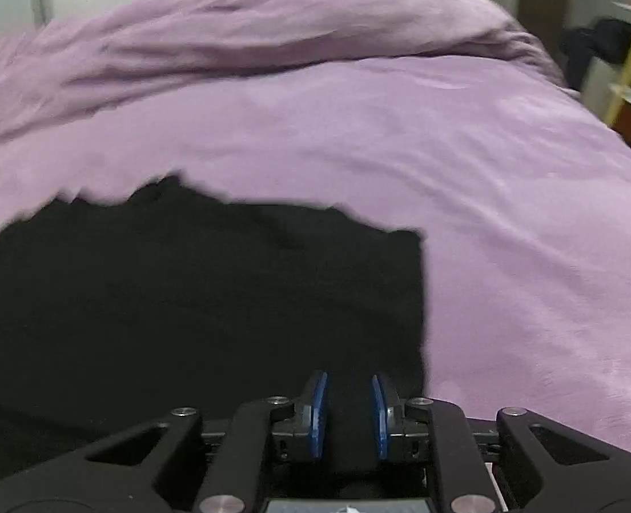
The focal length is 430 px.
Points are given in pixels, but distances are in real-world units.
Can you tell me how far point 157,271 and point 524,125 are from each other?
401mm

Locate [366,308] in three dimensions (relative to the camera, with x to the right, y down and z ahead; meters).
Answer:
(0.025, 0.026, 0.209)

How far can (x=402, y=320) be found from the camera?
200 millimetres

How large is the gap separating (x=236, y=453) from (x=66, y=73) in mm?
825

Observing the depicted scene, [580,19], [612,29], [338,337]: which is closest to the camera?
[338,337]

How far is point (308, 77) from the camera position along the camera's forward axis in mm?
616

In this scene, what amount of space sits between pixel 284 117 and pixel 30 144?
0.435 m

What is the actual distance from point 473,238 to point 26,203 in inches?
17.07

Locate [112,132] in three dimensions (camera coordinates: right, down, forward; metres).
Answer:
(-0.279, -0.172, 0.520)

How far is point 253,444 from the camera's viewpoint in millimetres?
75

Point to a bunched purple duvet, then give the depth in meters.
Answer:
(285,27), 0.660 meters

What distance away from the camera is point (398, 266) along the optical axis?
0.766 ft

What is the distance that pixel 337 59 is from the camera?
0.701m

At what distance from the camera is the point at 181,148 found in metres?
0.431

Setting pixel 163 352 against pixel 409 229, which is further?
pixel 409 229

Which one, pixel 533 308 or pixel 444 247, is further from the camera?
pixel 444 247

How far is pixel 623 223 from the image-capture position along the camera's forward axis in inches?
10.52

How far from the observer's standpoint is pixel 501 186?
1.020 feet
